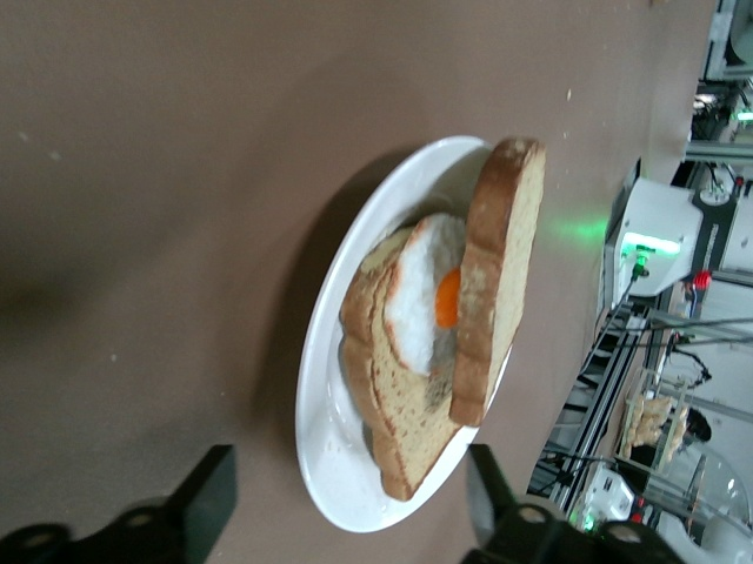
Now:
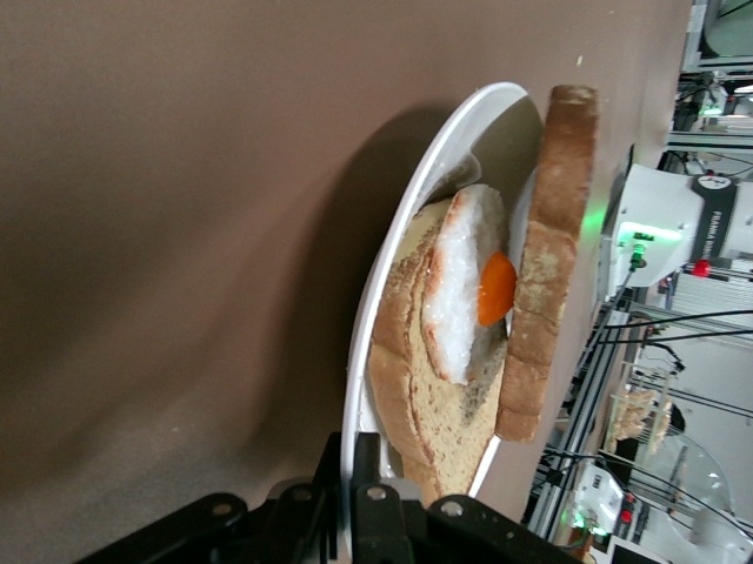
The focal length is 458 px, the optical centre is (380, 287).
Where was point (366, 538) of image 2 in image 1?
on the gripper
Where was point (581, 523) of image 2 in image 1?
[591, 525]
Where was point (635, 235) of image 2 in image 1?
[638, 246]
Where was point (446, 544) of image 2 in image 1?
on the gripper
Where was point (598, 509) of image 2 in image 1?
[608, 511]
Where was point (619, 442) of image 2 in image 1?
[634, 448]
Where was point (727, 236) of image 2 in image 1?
[726, 249]
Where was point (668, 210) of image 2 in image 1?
[670, 223]
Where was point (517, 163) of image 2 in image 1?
hidden
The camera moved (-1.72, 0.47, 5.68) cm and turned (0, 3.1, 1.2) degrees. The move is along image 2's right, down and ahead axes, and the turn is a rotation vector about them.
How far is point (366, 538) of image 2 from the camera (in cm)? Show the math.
In image 1: it moves with the camera, so can't triangulate
Depth by eye ≈ 9.2 cm
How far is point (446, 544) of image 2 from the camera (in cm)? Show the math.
In image 1: it moves with the camera, so can't triangulate
Depth by eye ≈ 10.4 cm
